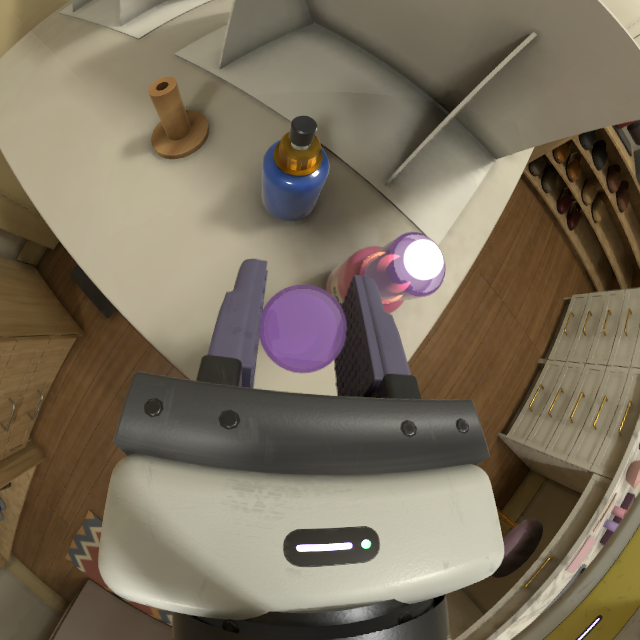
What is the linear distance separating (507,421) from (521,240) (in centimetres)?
102.1

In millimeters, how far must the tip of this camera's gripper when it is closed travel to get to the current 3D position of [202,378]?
70

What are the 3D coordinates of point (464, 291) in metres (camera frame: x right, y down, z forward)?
(0.680, -0.134, 1.248)

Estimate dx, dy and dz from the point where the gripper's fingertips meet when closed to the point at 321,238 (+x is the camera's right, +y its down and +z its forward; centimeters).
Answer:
(0.9, -6.7, 13.4)

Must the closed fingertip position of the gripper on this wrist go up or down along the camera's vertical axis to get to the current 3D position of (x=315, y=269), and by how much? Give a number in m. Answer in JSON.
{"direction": "up", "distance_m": 0.037}

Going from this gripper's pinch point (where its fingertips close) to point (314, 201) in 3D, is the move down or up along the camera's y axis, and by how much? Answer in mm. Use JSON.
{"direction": "up", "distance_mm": 92}

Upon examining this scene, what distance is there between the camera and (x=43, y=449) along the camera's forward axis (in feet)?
2.791

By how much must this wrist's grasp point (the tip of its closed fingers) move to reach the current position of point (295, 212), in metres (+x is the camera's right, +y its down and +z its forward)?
(-0.013, -0.083, 0.107)

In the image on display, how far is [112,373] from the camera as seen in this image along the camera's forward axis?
955 millimetres

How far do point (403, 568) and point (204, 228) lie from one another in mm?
273

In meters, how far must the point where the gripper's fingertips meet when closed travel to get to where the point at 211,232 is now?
0.164

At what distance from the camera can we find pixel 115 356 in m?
0.960

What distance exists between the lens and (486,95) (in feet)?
0.661

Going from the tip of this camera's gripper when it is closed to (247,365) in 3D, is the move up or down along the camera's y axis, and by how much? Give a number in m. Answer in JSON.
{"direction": "down", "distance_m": 0.022}

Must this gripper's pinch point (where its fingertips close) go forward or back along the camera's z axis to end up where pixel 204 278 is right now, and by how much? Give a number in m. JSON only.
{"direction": "forward", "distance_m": 0.113}

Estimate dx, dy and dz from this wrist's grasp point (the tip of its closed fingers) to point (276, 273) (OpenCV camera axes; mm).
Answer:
(-31, -33, 125)

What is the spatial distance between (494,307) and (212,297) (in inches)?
56.12

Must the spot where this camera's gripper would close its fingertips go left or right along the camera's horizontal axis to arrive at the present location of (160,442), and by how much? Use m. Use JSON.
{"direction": "left", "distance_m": 0.026}

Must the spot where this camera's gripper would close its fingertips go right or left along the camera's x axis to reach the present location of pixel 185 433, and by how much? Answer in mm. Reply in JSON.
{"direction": "left", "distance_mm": 21}

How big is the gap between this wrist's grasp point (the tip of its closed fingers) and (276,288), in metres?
0.130
